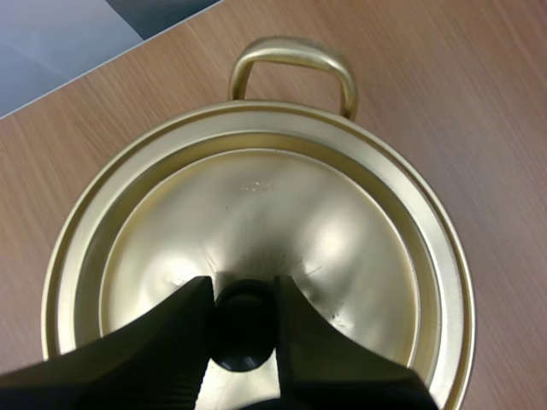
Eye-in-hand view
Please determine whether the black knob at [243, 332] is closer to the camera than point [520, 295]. Yes.
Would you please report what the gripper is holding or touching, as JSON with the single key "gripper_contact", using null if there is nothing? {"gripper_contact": "black knob"}
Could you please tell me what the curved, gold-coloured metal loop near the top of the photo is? A handle
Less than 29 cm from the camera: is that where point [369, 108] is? Yes.
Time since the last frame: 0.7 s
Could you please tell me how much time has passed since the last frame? 0.7 s
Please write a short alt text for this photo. A gripper reaches over round, gold-coloured metal cookware on a wood-grain surface.
